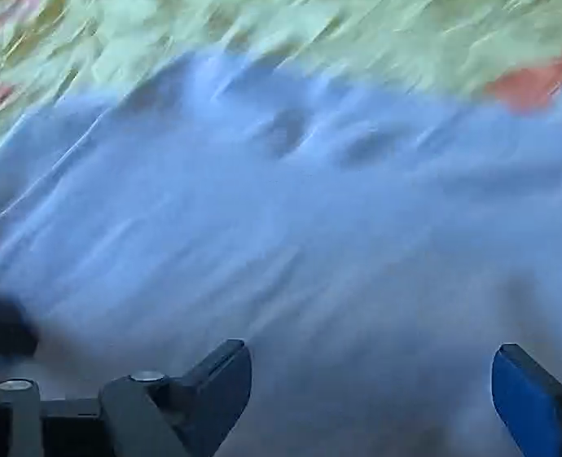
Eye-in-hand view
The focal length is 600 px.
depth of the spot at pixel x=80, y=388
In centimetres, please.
21.3 centimetres
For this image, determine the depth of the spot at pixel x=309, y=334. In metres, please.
0.206 metres
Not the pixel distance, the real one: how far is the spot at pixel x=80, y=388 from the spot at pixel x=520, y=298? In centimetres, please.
16.4 centimetres
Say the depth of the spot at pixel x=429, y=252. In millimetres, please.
229 millimetres
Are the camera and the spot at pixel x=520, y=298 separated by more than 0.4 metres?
No
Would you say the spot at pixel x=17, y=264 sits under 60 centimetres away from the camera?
Yes
